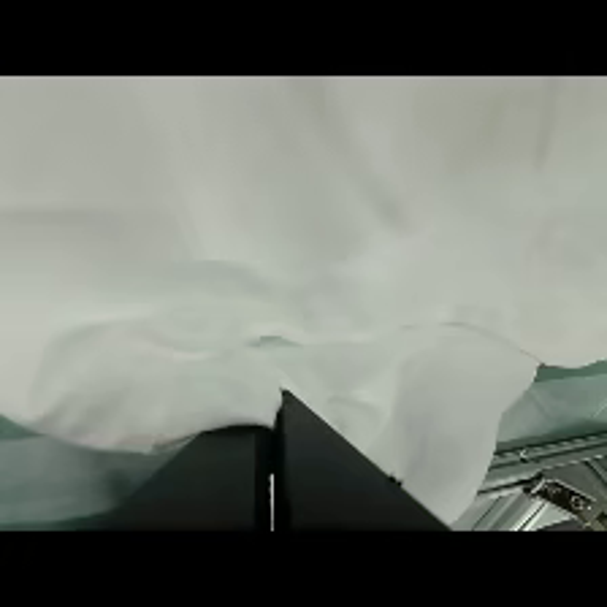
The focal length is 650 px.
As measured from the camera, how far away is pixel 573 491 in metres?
0.344

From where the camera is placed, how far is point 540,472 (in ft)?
1.111

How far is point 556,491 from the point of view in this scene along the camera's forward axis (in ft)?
1.128

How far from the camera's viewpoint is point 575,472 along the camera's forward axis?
13.58 inches

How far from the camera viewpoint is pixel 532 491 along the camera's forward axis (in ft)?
1.133

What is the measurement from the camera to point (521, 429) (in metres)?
0.321

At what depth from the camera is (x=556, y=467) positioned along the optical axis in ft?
1.121

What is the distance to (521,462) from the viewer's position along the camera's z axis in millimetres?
334
